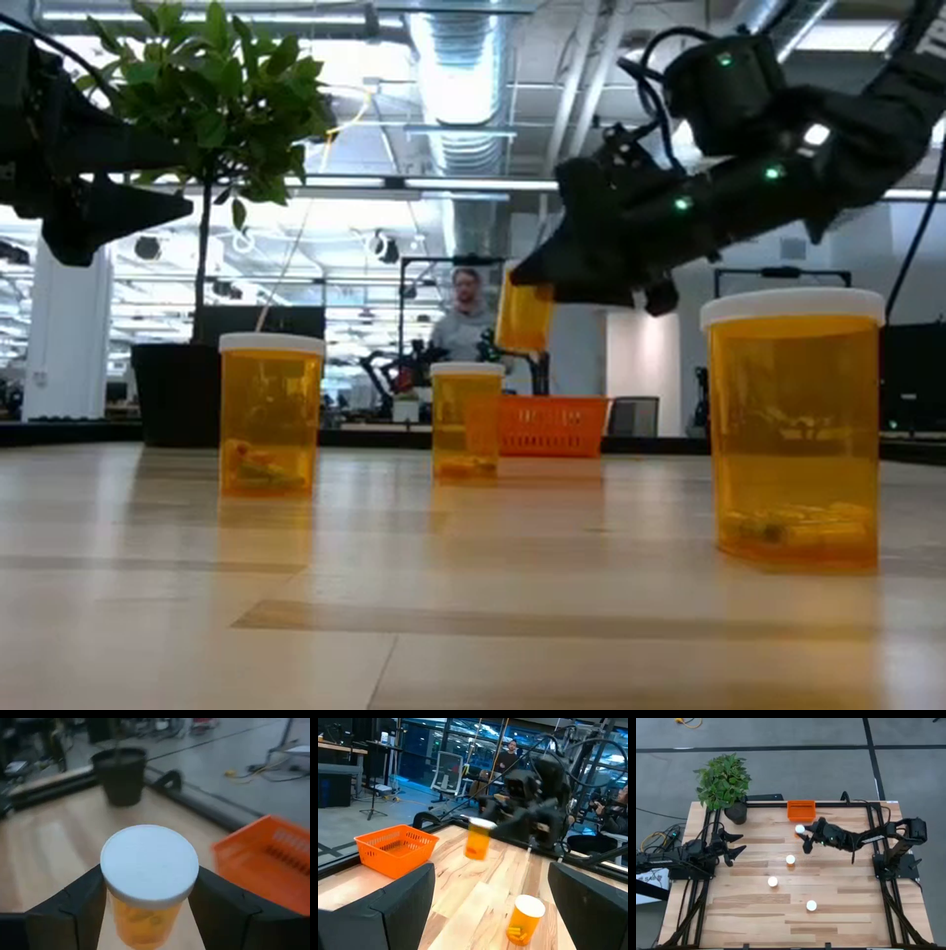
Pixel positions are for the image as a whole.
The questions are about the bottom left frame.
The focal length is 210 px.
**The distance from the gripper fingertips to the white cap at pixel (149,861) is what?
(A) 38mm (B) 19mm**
(B)

